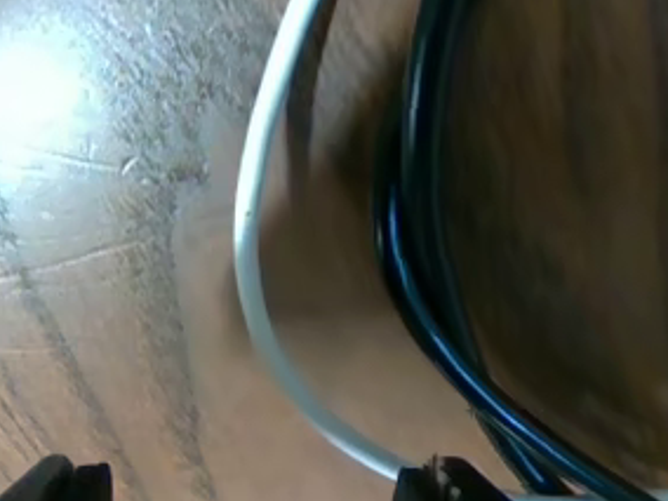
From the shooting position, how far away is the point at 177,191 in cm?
10.1

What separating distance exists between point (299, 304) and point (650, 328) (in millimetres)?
46

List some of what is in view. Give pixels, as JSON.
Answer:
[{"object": "white cord", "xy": [252, 231]}]

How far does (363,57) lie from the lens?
0.088 metres

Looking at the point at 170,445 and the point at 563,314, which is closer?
the point at 563,314

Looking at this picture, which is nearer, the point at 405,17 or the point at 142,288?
the point at 405,17

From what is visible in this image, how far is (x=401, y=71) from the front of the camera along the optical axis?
89 millimetres

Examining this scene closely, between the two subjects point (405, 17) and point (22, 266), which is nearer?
point (405, 17)

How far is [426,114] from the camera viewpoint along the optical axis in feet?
0.293

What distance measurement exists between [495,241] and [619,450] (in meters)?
0.041

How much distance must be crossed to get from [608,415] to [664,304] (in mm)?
20

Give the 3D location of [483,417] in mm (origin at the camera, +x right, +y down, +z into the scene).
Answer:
(20, 23, 110)

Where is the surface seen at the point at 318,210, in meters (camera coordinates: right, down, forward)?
(-0.002, -0.005, 0.100)

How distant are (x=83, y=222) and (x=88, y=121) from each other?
0.052 ft

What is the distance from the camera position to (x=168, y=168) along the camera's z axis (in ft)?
0.324

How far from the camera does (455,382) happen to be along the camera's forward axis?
0.105 meters

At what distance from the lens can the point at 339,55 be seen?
88 millimetres

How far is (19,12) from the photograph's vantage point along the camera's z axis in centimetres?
8.9
